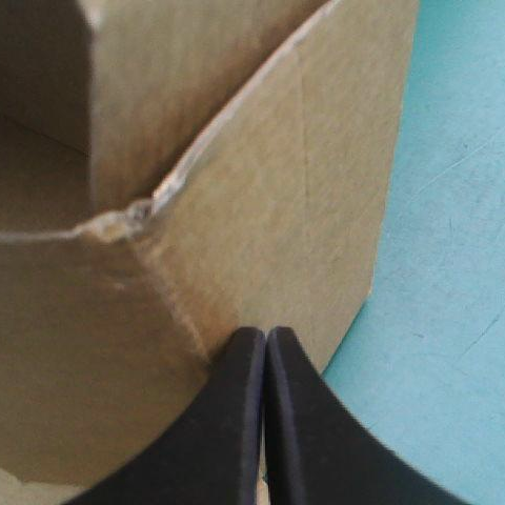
### Which horizontal and vertical shift centers the end effector on the creased board at <270, 157>? (in inches) A rough figure will do.
right by 0 and up by 2

### Which direction, up or down in its own view, must the hand go to point right at the box at <318, 189>?
up

### Looking at this photo, what's the depth of the creased board at <270, 157>? (in inches) A rough figure will do. Leave out the unit.
4

### Do you need to move left to be aligned with the box at <318, 189>? True or false?
False.

### Let me know the depth of the box at <318, 189>. (in inches) A rough figure will do. Leave out the unit.
6

